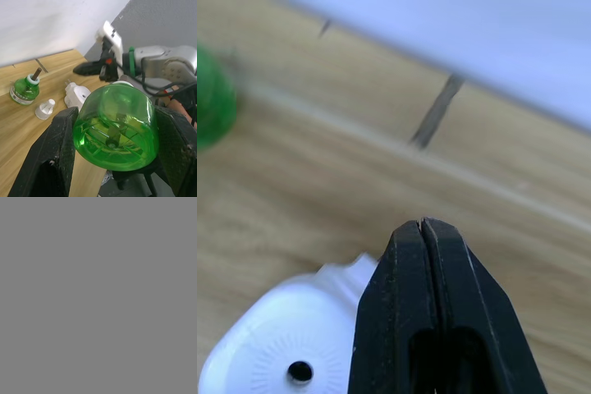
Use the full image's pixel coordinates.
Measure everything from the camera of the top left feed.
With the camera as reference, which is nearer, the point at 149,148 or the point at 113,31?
the point at 149,148

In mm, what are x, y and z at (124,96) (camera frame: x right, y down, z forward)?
(14, -1, 89)

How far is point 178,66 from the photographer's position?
28.5 cm

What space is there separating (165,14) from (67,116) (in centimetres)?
69.8

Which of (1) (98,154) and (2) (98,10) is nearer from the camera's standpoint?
(1) (98,154)

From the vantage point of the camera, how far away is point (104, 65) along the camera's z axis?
1.078 ft

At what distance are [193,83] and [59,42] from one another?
13.66 inches

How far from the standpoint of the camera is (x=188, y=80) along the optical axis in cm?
29.1

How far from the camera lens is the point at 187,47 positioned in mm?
288

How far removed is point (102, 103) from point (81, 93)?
0.301 meters

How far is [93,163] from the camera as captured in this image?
9.1 centimetres

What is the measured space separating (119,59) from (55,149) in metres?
0.281

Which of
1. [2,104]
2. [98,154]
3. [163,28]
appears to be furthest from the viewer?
[163,28]

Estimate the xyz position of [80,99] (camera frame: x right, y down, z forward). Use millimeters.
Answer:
(-40, 3, 366)

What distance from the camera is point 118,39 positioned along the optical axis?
1.030 ft

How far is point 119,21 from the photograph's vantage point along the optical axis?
69.7 cm

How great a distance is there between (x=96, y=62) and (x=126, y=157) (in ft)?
0.892

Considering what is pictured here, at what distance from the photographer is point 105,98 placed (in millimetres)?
87

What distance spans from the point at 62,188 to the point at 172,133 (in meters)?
0.051

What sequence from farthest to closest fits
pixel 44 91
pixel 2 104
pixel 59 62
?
pixel 59 62 > pixel 44 91 > pixel 2 104

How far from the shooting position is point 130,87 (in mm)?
97

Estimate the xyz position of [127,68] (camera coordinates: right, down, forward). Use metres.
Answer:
(0.058, -0.060, 0.323)

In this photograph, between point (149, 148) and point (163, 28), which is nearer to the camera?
point (149, 148)
